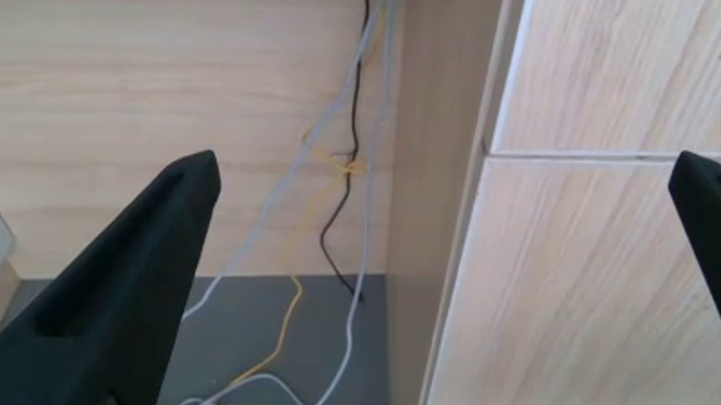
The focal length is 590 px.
Input: how about pixel (653, 69), is it farther than 10 cm from the camera
Output: yes
Input: Work out how far pixel (687, 125) is from the camera's viewpoint.
Output: ~32 cm
Input: What distance is pixel (29, 223) from the camera at?
Output: ~113 cm
Input: What's the length of the vector from pixel (664, 346) to pixel (689, 311)?
Output: ~6 cm
Input: Estimate how far from the lens pixel (664, 346) is.
Output: ~54 cm
Input: In three-dimensional space, how far apart are pixel (465, 228) and pixel (687, 125)?
Output: ~15 cm
